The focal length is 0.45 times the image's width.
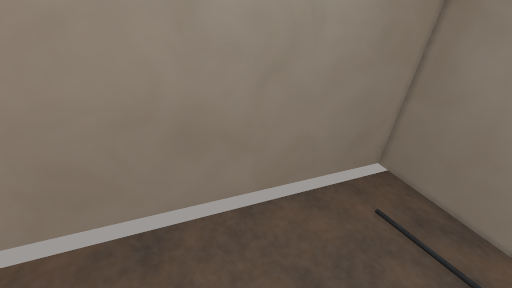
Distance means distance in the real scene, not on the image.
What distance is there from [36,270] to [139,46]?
104.3 centimetres

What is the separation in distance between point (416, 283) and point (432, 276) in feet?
0.35

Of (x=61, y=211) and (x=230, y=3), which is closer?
(x=230, y=3)

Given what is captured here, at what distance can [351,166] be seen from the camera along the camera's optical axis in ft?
5.98

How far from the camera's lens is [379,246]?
1.25 m

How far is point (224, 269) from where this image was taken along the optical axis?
3.551ft

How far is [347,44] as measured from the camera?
125.4 centimetres

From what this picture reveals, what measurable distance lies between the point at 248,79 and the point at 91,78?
63.1 centimetres

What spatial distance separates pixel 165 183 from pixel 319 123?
3.118ft

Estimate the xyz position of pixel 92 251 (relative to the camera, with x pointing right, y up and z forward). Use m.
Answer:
(-0.762, -0.501, 1.109)

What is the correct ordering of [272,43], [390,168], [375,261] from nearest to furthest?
[272,43], [375,261], [390,168]

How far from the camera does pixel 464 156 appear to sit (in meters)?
1.38

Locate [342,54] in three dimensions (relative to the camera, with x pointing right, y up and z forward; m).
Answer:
(0.463, 0.479, 1.274)

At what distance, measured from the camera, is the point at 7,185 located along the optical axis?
3.138 ft

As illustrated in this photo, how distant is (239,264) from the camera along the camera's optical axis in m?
1.11

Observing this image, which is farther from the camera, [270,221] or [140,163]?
[270,221]

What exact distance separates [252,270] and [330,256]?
1.300 feet

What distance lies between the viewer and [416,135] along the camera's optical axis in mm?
1622

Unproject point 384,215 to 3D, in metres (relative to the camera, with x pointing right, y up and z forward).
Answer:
(0.763, -0.424, 1.414)

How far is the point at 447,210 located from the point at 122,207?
75.53 inches

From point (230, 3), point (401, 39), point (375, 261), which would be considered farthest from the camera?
point (401, 39)

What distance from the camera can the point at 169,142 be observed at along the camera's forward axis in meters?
1.14
